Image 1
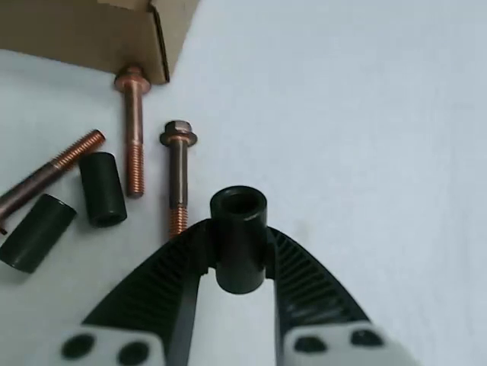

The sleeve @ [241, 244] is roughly 0.02m across.
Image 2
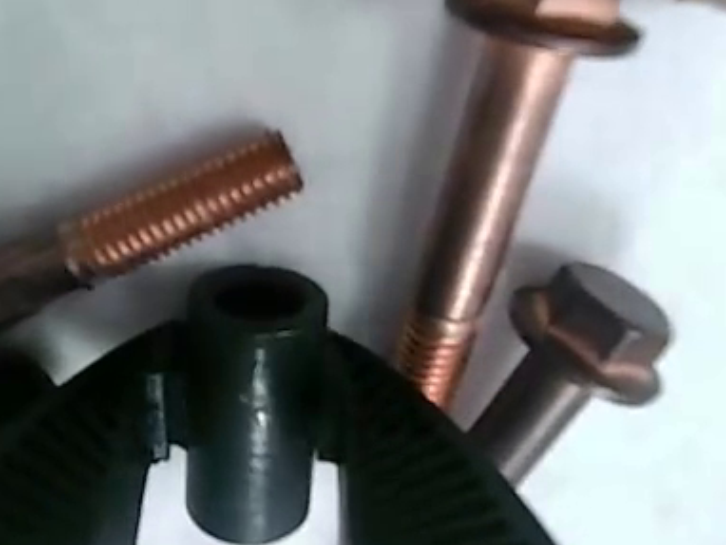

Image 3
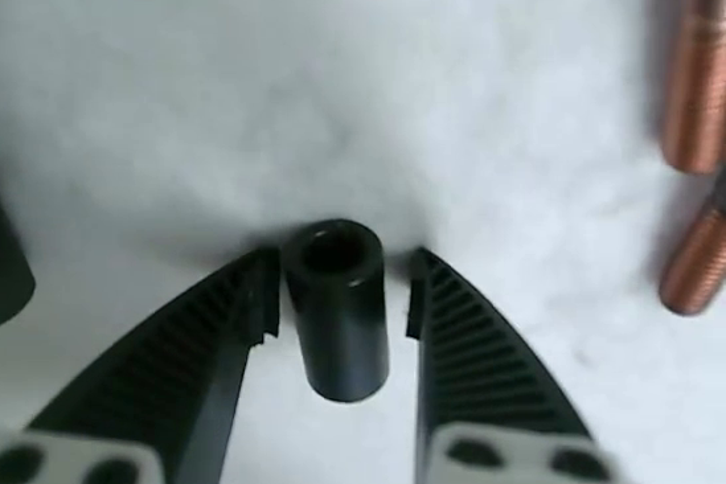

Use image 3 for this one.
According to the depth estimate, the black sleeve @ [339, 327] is 0.12m from the camera.
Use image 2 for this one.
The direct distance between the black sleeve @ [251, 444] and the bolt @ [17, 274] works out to 0.04m.
